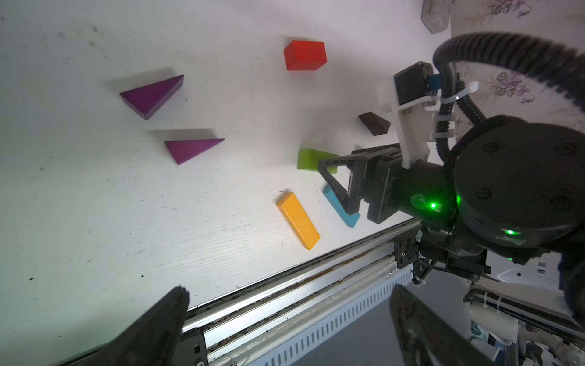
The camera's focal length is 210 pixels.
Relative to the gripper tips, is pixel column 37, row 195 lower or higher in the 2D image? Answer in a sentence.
In the 2D image, pixel column 37, row 195 appears higher than the gripper tips.

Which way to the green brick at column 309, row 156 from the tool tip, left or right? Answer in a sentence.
In this image, the green brick at column 309, row 156 sits on the gripper's right.

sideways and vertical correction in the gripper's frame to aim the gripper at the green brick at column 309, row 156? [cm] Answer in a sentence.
To line the gripper up with the green brick at column 309, row 156 in its own frame, it should move 3.2 centimetres right and 2.6 centimetres down.

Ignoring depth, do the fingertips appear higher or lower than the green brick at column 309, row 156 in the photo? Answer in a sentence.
The fingertips are lower in the photo.

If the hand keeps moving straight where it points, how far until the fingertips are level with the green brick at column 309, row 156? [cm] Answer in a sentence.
The forward offset of the green brick at column 309, row 156 from the gripper's fingertips along the gripper's pointing direction is 23.8 centimetres.

